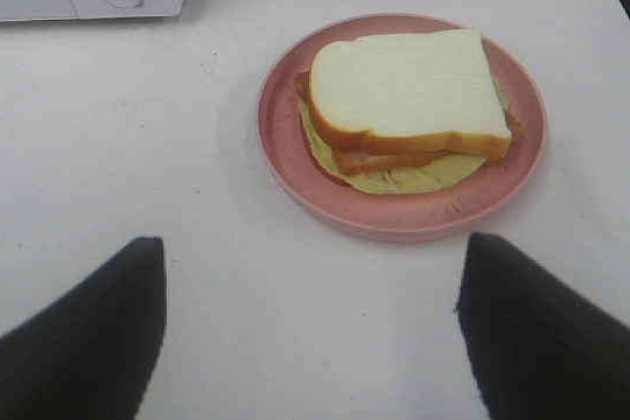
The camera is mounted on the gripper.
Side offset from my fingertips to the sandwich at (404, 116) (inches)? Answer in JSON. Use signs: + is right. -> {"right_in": 2.6}
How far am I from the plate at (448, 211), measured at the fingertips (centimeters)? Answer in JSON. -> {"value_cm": 28.8}
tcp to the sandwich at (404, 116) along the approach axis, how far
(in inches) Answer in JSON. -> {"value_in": 10.4}
